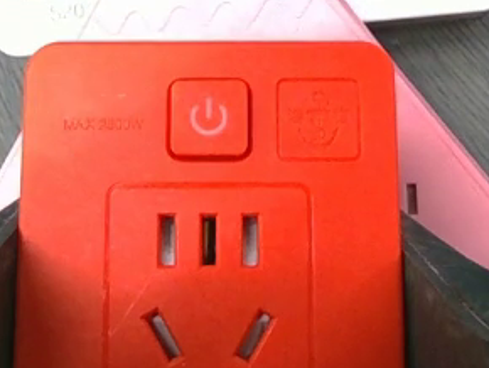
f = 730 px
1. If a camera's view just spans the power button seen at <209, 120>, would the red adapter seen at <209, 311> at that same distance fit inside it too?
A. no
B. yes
A
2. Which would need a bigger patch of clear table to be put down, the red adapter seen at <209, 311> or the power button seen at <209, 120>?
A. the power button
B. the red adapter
B
